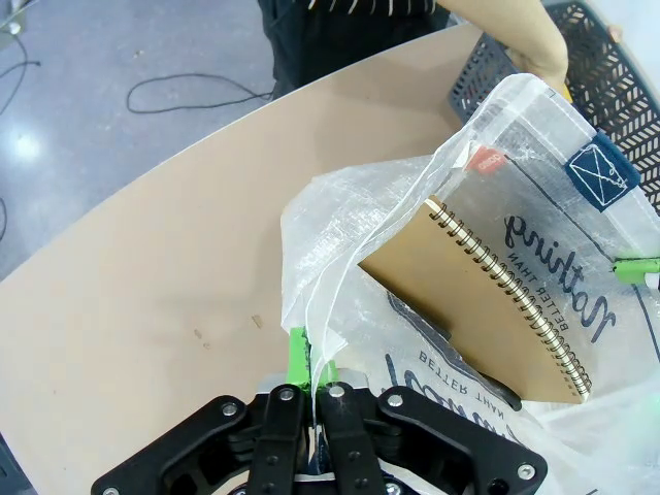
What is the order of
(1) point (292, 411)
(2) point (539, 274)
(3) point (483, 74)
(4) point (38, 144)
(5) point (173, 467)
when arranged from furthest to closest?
(4) point (38, 144) > (3) point (483, 74) > (2) point (539, 274) > (1) point (292, 411) > (5) point (173, 467)

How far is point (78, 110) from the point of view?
1257 millimetres

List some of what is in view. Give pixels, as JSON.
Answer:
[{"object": "brown spiral notebook", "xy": [505, 298]}]

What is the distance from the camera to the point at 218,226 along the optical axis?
1.175 ft

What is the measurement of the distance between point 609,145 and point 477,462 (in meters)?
0.17

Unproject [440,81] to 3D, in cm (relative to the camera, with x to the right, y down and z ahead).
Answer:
(13.5, -20.8, 40.9)

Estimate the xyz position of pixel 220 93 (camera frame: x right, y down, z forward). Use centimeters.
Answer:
(-42.4, -61.8, 131.8)

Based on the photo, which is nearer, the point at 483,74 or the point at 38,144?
the point at 483,74

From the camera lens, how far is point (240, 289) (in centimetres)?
35.2

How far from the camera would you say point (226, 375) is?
0.34 meters

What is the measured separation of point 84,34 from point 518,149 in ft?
6.55

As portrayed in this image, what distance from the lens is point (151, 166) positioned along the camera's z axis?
4.098 feet

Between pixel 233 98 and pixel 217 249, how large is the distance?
115.8cm

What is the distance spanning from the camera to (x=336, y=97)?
0.39 m

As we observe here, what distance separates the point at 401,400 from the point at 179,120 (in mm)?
1432

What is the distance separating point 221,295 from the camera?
34.9 cm

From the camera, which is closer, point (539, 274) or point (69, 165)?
point (539, 274)

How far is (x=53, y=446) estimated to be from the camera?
301mm
